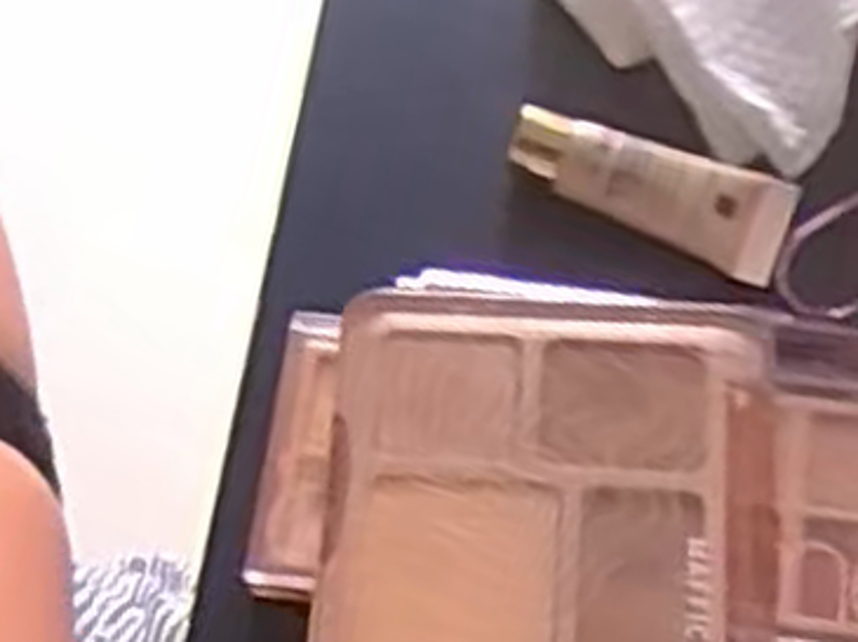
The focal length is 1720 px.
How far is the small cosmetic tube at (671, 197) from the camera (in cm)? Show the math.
Edges: (509, 146), (785, 240)
Physical size ~ 6.0 cm
Apparent size = sqrt((785 - 509)**2 + (240 - 146)**2) = 292 px
Depth = focal length * physical size / apparent size = 1720 * 6.0 / 292 = 35.3 cm
